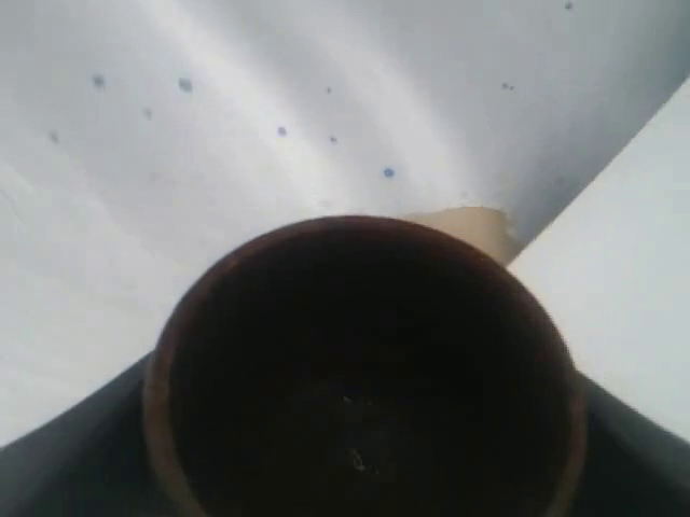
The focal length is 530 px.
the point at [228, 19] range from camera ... 0.37 metres
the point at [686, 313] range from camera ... 0.35 metres
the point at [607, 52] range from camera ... 0.43 metres
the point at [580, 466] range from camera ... 0.09 metres
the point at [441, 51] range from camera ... 0.41 metres
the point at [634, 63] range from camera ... 0.44 metres
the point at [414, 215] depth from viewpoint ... 0.50 metres
